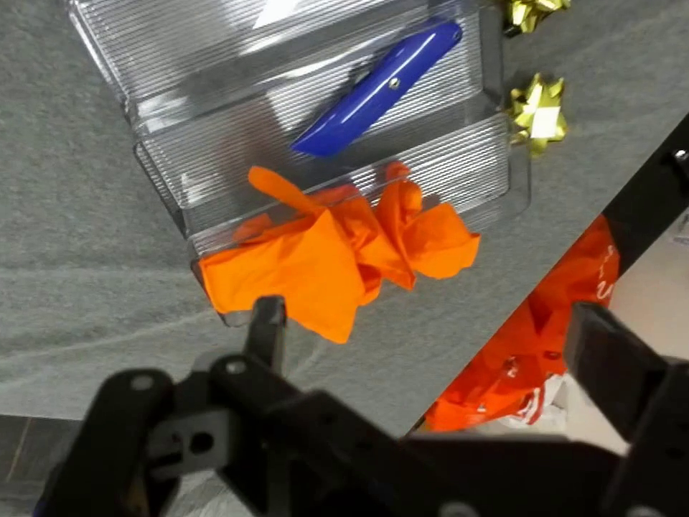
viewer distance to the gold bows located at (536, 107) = 16.8 in
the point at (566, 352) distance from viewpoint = 6.5 in
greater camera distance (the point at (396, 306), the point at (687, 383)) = the point at (396, 306)
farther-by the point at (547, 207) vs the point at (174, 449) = 17.0 in
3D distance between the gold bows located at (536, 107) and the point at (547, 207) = 5.7 in
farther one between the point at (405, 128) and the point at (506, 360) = the point at (506, 360)
